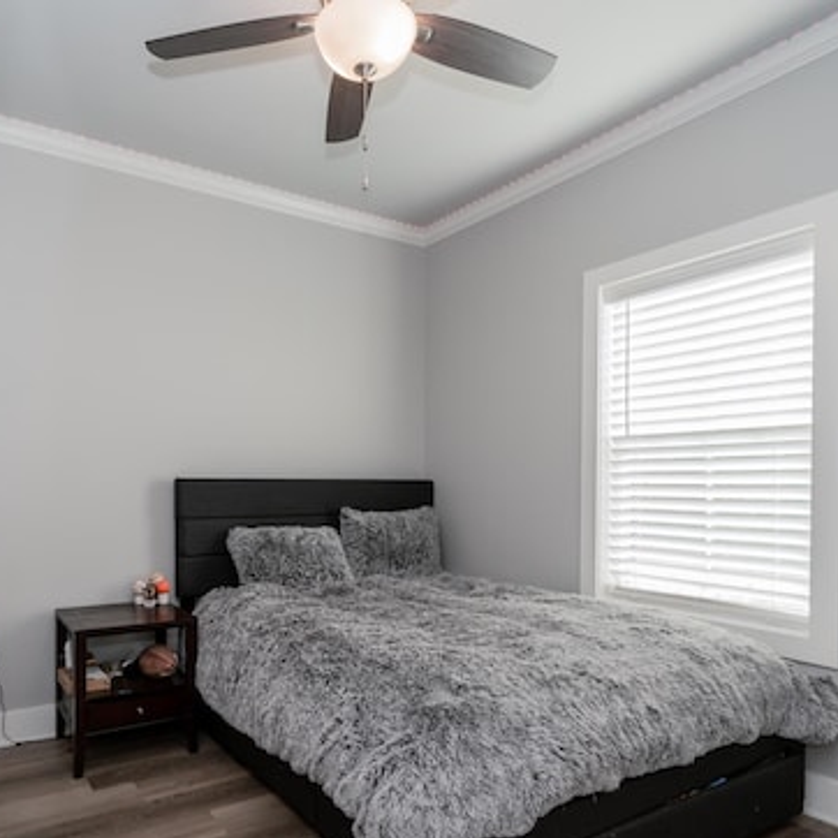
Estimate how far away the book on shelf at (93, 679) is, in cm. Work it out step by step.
Edges: (57, 683), (111, 679)
Physical size ≈ 23.2 cm
Apparent size = √((111 − 57)² + (683 − 679)²) = 54 px
Focal length ≈ 670 px
Depth = focal length × physical size ÷ apparent size = 670 × 23.2 ÷ 54 = 287.9 cm
